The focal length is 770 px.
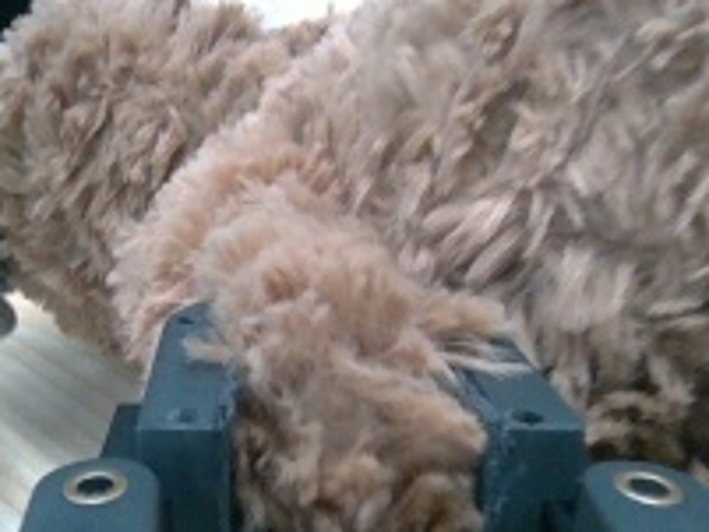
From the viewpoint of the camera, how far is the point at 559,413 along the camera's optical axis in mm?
78

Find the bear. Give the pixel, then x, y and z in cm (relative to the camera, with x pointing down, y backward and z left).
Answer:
(343, 410), at (1.5, -8.1, 0.1)

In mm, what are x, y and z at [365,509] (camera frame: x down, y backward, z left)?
(25, -77, -1)

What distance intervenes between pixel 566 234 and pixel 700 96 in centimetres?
1.9

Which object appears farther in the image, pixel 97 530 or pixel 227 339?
pixel 227 339

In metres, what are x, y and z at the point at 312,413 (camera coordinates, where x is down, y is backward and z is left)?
(0.016, -0.081, 0.005)

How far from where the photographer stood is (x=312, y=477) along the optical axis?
0.079m

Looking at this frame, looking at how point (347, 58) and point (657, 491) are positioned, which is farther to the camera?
point (347, 58)

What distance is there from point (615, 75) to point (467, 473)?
0.155 feet

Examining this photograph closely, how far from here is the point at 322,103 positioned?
114mm

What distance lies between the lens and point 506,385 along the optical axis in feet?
0.273

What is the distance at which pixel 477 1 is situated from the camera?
9.8cm

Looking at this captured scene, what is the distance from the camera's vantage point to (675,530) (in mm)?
66

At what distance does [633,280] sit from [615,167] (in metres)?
0.013

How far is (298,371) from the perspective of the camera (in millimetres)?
82

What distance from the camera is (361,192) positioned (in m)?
0.104

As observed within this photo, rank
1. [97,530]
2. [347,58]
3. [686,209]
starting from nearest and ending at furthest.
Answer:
[97,530] → [686,209] → [347,58]

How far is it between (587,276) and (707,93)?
22mm
